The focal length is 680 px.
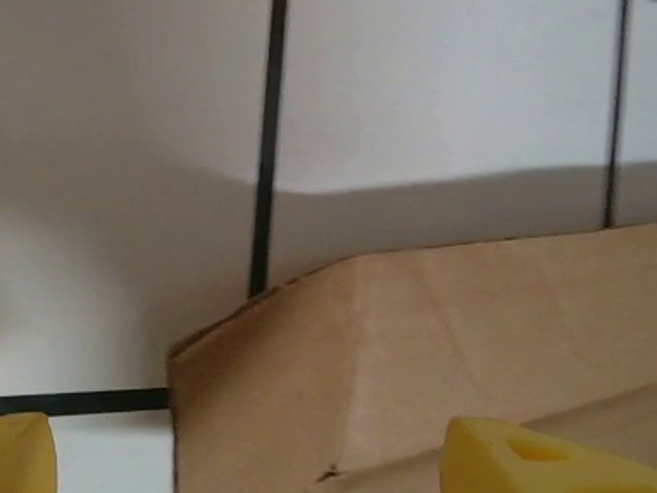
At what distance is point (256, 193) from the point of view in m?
0.130

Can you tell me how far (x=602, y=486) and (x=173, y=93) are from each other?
8.7 centimetres

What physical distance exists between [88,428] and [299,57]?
0.079 meters

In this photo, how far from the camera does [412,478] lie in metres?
0.158

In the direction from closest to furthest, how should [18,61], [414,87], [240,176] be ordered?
[18,61] < [240,176] < [414,87]

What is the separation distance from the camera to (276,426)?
0.136 meters

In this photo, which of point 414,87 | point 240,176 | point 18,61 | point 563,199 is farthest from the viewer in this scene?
point 563,199

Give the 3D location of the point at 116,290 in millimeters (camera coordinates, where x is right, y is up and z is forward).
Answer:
(-37, -8, 117)

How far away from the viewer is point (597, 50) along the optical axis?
178 mm

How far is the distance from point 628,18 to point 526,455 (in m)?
0.141

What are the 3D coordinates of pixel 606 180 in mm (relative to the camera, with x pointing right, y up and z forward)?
(71, 17, 184)

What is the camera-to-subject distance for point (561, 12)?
0.558 ft

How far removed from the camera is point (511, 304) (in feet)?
0.555

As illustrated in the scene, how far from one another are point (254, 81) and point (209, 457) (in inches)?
2.80

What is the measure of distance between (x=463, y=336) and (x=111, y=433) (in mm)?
82

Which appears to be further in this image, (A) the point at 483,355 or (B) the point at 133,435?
(A) the point at 483,355

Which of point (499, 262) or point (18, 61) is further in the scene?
point (499, 262)

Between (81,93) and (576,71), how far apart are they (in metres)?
0.123

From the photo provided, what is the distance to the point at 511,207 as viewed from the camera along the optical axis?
167mm

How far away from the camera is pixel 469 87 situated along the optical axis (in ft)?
0.514

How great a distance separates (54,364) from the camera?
112 millimetres

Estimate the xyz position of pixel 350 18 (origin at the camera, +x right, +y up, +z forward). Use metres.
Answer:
(0.004, 0.046, 0.138)

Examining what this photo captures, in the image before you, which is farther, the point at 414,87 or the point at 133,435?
the point at 414,87
